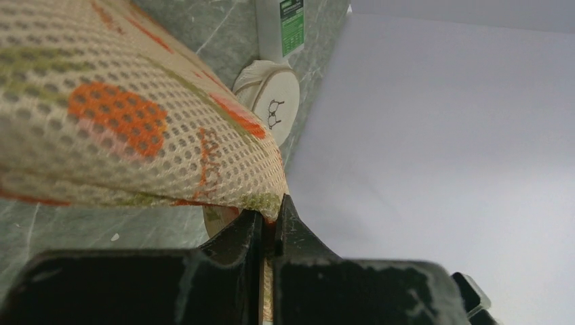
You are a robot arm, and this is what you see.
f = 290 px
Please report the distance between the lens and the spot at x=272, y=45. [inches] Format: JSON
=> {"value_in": 18.0}
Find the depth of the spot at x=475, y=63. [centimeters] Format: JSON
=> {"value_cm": 67.9}
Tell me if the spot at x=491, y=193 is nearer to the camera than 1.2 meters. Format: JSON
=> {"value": true}
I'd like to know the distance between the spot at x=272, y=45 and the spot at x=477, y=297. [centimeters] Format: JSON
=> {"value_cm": 43.1}
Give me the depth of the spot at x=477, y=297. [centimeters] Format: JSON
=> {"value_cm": 32.2}
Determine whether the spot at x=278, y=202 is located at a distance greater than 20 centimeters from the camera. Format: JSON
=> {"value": false}
